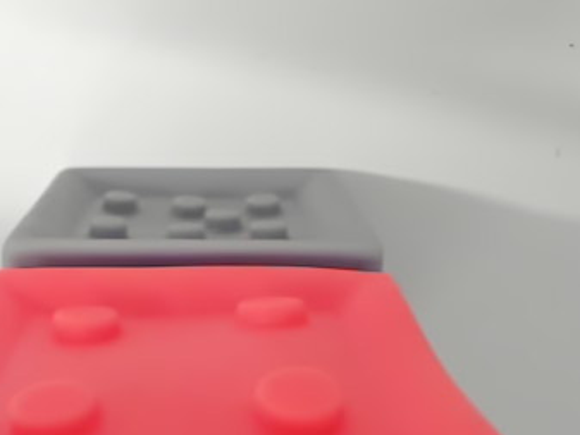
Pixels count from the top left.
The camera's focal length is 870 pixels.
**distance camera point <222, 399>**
0.080 m

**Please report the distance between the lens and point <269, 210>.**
0.151 m

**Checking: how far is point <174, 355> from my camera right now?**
0.088 m

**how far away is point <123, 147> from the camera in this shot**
0.167 m

